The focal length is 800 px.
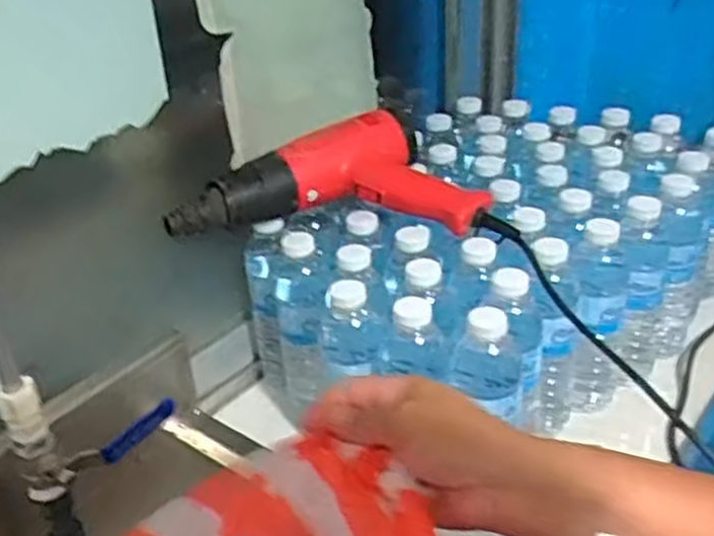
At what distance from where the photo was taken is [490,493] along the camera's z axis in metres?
0.396

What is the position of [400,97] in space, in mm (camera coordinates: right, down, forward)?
(57, -225, 1066)

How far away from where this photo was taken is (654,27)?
1.181m

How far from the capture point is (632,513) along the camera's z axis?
0.386 meters

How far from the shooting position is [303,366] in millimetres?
807

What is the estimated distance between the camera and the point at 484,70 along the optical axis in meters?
1.253

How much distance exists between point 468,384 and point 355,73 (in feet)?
1.253

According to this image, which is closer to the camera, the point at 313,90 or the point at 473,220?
the point at 473,220

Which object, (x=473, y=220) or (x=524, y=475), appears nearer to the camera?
(x=524, y=475)

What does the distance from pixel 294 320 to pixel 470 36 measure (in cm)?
63.3

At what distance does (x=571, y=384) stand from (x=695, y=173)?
0.822ft

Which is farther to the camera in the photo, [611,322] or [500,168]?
[500,168]

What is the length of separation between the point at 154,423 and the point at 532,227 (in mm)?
390

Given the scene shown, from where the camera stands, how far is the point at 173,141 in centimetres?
97.7

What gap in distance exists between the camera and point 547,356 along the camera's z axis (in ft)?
2.441

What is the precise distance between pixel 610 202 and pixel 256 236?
36.8 centimetres

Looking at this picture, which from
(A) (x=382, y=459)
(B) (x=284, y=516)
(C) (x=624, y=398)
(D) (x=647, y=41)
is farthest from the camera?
(D) (x=647, y=41)

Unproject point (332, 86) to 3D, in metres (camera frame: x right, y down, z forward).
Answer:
(-0.028, -0.202, 0.895)

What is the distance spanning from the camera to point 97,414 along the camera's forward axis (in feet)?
2.546

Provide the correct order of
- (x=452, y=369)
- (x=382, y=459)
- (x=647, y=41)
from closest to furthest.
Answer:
(x=382, y=459) < (x=452, y=369) < (x=647, y=41)

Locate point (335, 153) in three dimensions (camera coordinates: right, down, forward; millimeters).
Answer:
(-21, -112, 786)

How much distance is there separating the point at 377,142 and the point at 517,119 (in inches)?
10.74

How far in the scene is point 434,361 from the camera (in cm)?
73.3
